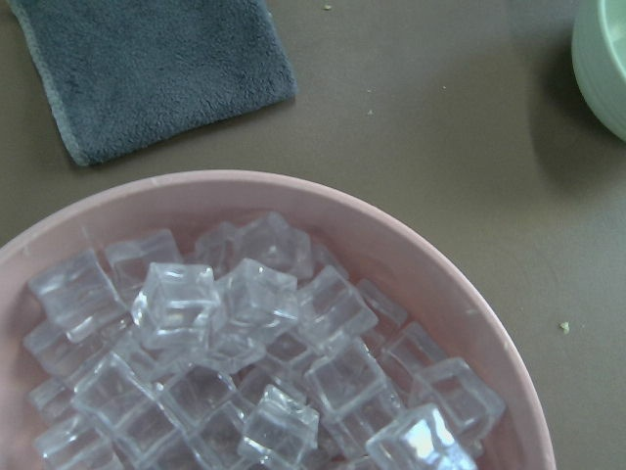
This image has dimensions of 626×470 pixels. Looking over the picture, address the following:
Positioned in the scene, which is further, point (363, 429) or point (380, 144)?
point (380, 144)

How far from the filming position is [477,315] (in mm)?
145

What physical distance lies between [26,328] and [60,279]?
26 millimetres

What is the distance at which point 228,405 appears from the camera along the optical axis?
170 millimetres

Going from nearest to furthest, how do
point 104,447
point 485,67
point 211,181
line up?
point 211,181 < point 104,447 < point 485,67

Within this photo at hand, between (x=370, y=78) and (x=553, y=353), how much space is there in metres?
0.18

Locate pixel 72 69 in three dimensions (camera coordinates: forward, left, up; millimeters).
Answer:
(237, 127, 86)

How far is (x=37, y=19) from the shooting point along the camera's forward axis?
0.24m

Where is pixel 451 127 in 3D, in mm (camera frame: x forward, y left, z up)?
(260, -79, 61)

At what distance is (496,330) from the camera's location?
14.2cm

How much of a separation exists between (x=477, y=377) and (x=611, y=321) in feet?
0.46

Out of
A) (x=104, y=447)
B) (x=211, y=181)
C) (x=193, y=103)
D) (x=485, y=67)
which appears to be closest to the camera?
(x=211, y=181)

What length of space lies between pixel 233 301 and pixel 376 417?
69 mm

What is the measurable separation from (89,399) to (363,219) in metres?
0.12

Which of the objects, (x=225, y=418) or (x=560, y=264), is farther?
(x=560, y=264)

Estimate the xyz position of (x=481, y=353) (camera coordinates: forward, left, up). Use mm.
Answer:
(153, -57, -41)

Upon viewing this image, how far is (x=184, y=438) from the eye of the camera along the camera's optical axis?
16.9cm

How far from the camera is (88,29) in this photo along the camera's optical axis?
24.1cm

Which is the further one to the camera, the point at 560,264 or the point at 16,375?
the point at 560,264

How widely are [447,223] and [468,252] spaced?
0.02 metres

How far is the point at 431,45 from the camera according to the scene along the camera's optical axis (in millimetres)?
267

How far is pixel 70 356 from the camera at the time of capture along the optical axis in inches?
6.49

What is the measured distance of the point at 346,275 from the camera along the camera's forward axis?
181 mm
